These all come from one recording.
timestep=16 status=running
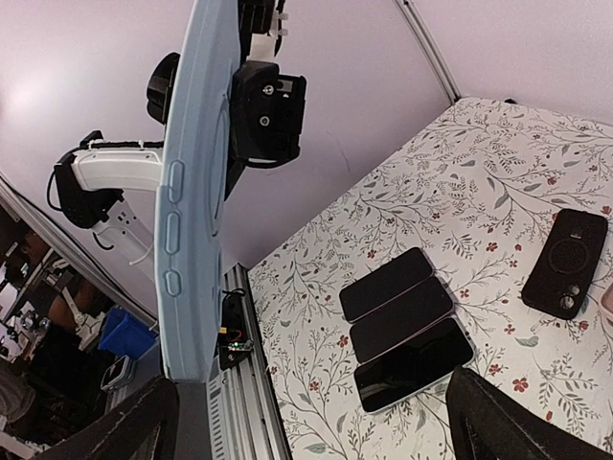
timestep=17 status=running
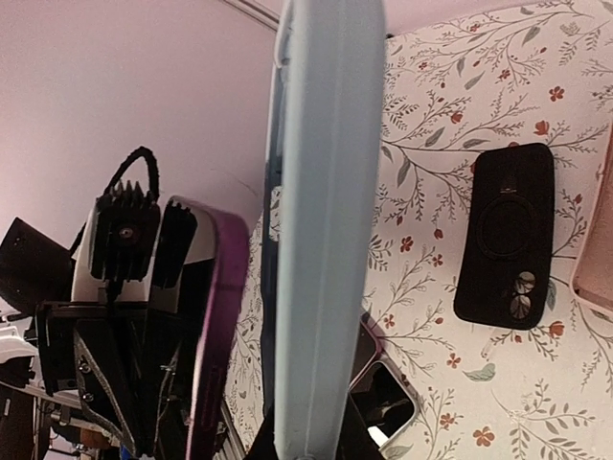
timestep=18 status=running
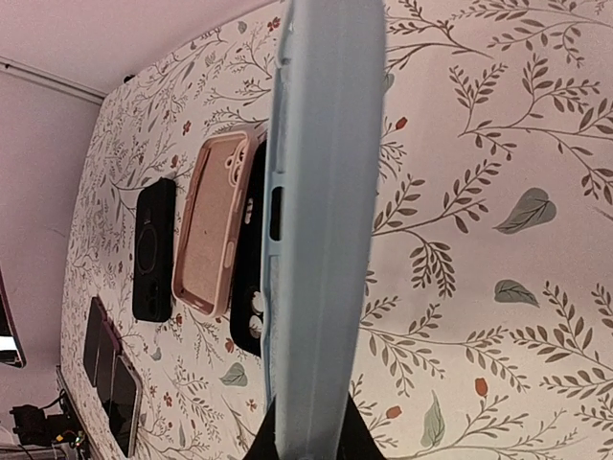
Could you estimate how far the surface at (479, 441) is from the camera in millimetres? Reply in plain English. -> It's 124 mm away.
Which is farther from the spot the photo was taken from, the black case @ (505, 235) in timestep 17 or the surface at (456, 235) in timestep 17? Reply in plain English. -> The more distant is the surface at (456, 235) in timestep 17.
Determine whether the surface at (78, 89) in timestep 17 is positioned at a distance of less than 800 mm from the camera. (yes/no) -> yes
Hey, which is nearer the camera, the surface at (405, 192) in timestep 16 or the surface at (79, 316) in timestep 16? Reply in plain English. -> The surface at (405, 192) in timestep 16, by the look of it.
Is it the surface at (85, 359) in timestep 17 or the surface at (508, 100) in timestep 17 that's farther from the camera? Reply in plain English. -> Farther: the surface at (508, 100) in timestep 17
